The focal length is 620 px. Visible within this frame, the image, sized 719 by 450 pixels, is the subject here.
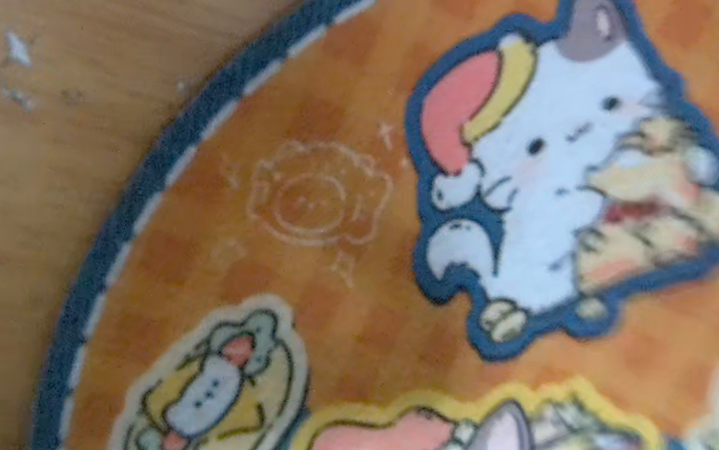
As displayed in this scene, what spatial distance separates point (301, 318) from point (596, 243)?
5.5 centimetres

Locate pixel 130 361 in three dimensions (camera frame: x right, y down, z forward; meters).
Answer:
(-0.034, 0.019, 0.090)

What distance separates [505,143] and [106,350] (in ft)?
0.225

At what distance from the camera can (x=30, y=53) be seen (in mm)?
72

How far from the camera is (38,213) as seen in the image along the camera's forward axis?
3.12 inches

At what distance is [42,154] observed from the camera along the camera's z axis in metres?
0.077

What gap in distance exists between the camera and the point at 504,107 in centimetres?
10.2

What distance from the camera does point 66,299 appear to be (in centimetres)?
8.4

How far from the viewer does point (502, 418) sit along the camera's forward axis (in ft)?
0.390

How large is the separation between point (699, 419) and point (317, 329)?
9.1 cm

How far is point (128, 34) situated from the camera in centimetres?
7.6

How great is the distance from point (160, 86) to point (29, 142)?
0.019 metres

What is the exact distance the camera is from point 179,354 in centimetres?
9.2

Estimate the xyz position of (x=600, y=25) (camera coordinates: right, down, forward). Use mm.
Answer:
(37, -30, 104)

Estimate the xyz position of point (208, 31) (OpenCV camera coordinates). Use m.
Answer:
(-0.021, -0.025, 0.081)

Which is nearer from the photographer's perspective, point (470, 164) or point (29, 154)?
point (29, 154)

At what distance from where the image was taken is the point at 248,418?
9.8cm

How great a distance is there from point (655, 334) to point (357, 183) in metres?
0.071

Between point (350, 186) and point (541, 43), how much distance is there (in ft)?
0.121

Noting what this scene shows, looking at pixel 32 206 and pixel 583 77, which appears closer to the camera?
pixel 32 206
